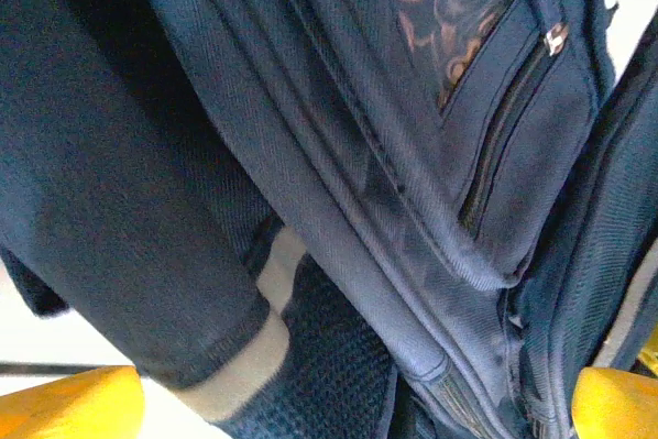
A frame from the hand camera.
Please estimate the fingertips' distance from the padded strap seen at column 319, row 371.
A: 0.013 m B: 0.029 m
B
